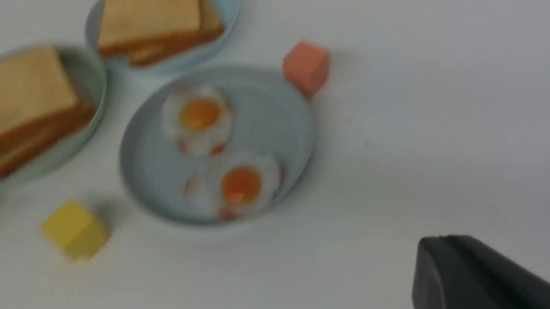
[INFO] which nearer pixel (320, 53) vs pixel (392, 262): Pixel (392, 262)
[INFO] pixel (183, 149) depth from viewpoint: 45 cm
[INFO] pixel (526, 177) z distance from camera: 41 cm
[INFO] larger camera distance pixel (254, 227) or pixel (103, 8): Pixel (103, 8)
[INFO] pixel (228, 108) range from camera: 48 cm
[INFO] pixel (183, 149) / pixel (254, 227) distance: 11 cm
